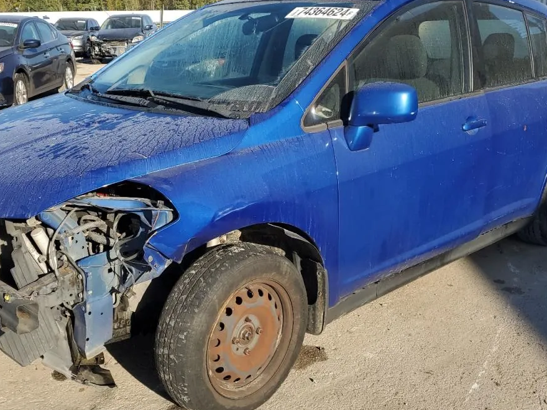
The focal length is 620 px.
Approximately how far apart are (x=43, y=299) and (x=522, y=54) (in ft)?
10.6

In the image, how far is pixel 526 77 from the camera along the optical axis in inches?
156

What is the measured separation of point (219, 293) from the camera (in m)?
2.41

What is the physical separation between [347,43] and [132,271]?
1.46 meters

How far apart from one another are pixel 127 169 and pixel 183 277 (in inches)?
19.0

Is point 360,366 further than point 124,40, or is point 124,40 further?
point 124,40

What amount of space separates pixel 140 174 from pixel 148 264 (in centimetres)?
34

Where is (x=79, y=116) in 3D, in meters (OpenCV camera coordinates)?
(-0.94, -0.43, 2.97)

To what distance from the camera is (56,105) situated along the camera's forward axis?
3.32 m

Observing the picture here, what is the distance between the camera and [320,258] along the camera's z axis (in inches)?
110

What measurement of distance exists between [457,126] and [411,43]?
0.50m

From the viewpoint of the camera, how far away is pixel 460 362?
3204 millimetres

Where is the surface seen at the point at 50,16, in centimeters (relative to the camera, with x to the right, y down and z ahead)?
(-1236, -1047, 3365)

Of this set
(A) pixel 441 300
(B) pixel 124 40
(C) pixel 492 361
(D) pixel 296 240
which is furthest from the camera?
(B) pixel 124 40

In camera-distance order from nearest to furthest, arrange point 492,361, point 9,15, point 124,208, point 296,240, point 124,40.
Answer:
point 124,208
point 296,240
point 492,361
point 9,15
point 124,40

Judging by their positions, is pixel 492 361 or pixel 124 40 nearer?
pixel 492 361

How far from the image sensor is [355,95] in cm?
274

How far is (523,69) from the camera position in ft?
12.9

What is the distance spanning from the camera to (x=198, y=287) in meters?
2.40

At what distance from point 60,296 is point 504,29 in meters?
3.07

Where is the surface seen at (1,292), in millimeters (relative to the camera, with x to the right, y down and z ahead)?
(-1022, 328, 2296)

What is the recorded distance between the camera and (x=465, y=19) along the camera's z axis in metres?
3.53
